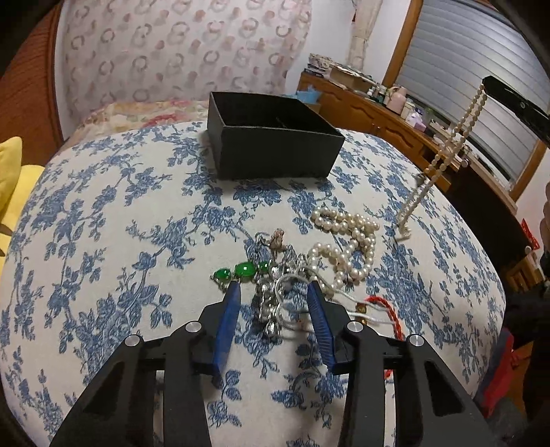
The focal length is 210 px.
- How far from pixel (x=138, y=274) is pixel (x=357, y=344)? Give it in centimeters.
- Around 13.3 centimeters
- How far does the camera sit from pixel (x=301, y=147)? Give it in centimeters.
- Around 19.2 centimeters
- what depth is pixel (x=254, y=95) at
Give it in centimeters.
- Around 24.1 centimeters
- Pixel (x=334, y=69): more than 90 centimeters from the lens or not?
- Yes
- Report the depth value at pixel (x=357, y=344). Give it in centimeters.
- Around 6.8 centimeters
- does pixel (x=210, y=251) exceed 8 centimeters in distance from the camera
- Yes
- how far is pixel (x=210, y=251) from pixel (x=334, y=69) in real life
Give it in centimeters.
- Around 203.4 centimeters
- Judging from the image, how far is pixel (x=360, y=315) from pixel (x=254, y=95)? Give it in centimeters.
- Around 28.0 centimeters
